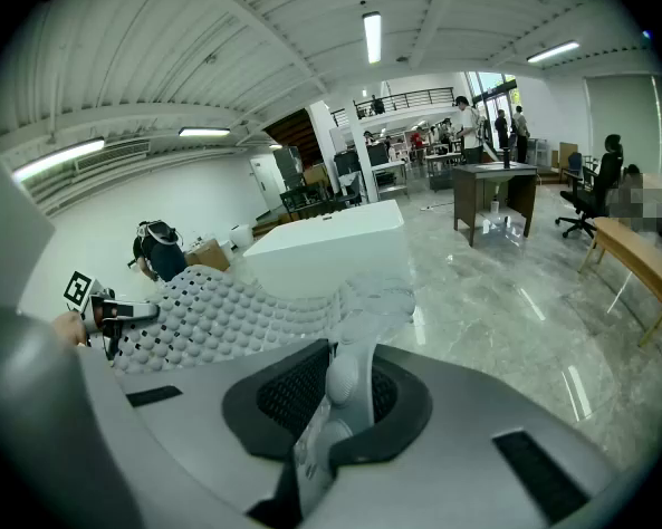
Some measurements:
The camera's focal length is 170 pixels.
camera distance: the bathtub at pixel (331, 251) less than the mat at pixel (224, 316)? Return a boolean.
False
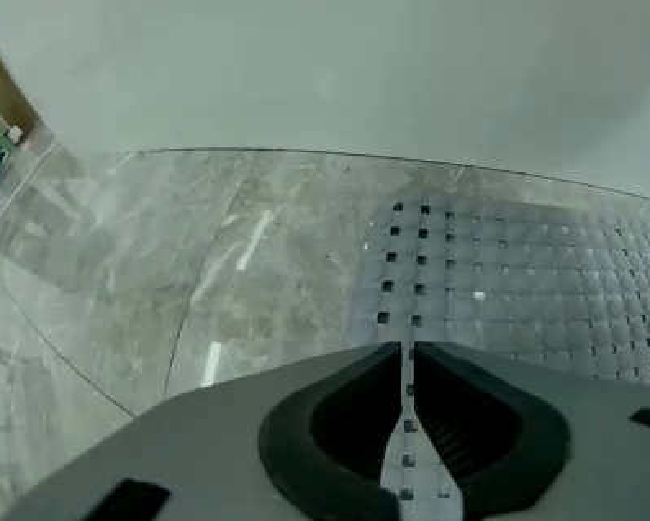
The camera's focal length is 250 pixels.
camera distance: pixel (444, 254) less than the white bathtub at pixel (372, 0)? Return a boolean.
False
